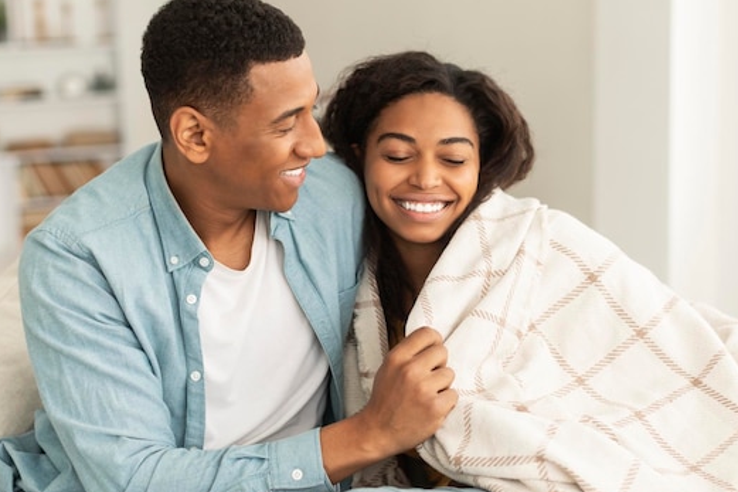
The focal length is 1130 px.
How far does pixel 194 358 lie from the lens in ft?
5.30

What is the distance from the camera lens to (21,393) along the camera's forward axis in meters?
1.88

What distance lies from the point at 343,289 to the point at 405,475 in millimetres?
304

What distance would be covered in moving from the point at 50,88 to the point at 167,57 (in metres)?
4.78

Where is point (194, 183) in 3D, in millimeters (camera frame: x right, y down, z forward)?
(-257, -92, 1663)

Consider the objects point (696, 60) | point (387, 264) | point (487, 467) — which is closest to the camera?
point (487, 467)

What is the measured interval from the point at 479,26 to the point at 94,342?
2587mm

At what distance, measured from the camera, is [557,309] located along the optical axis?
1717 mm

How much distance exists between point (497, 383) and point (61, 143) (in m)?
4.94

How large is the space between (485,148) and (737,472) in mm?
669

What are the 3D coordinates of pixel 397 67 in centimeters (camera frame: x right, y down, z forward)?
(5, -29, 184)

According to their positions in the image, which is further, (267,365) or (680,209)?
(680,209)

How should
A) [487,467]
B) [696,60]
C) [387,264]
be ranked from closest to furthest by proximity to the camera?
[487,467] < [387,264] < [696,60]

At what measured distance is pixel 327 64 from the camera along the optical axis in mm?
4639

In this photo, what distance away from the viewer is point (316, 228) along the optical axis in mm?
1744

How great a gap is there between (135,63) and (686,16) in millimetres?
3805

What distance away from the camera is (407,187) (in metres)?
1.75

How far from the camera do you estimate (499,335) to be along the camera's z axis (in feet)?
5.43

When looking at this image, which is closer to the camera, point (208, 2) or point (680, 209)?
point (208, 2)

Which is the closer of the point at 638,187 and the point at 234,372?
the point at 234,372

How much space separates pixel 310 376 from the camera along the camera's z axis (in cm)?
174

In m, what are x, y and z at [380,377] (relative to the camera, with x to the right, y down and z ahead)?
(0.02, 0.18, 1.51)

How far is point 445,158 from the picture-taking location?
5.83 feet
